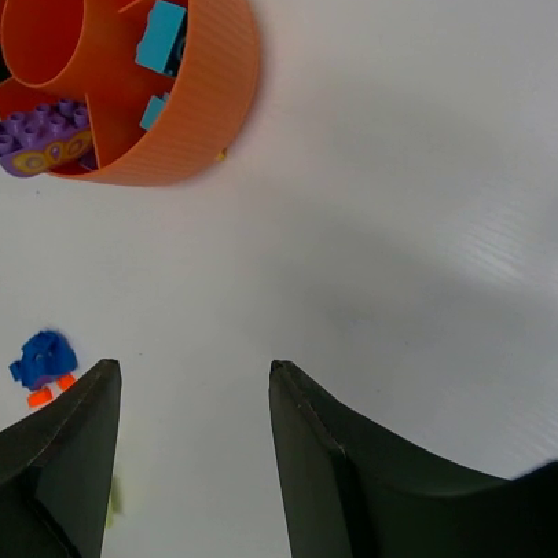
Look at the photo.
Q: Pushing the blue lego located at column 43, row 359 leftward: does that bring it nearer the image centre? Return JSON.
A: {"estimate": "no"}
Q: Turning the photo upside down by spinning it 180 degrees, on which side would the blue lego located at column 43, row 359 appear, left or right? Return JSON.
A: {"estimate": "right"}
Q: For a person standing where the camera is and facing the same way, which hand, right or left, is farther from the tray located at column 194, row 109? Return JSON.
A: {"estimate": "right"}
